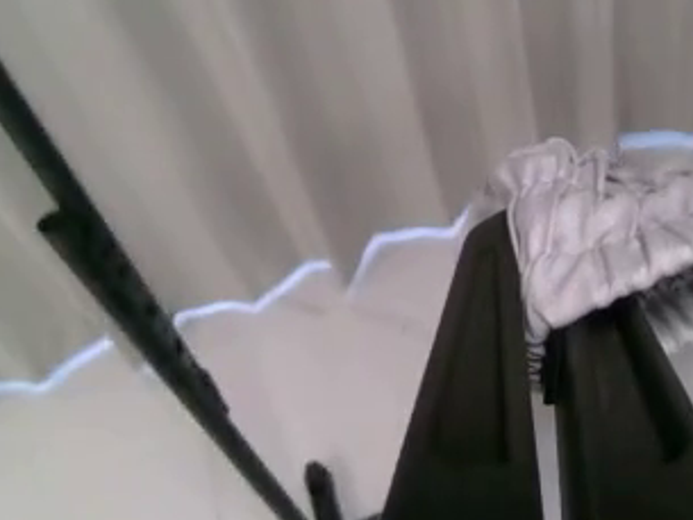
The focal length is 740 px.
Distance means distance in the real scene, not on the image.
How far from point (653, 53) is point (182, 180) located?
0.891m

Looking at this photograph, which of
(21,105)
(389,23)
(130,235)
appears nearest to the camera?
(21,105)

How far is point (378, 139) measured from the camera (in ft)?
4.351

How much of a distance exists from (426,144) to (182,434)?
66.1 cm

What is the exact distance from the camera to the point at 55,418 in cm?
142.8

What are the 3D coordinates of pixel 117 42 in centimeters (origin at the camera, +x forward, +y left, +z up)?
(112.2, 32.3, 31.6)

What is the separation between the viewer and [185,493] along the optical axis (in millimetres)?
1247

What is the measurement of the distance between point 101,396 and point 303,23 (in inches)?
30.44

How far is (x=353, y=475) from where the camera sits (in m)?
1.179

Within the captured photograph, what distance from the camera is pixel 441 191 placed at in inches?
55.20

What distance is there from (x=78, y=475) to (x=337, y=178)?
67.0 centimetres

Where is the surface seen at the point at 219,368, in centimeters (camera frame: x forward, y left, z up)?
(140.5, 22.3, -19.9)

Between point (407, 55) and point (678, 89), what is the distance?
0.585 meters

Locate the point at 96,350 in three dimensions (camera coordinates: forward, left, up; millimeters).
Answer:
(1495, 464, -173)

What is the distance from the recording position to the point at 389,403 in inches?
49.30

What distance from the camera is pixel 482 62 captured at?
126.0 cm

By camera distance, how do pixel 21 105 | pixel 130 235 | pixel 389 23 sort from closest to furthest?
pixel 21 105 → pixel 389 23 → pixel 130 235

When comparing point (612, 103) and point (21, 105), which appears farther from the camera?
point (612, 103)

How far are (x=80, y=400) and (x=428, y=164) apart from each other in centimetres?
77.2

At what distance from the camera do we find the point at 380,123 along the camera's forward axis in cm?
130.5

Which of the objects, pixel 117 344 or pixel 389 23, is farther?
pixel 117 344

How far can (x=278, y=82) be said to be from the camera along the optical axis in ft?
3.927
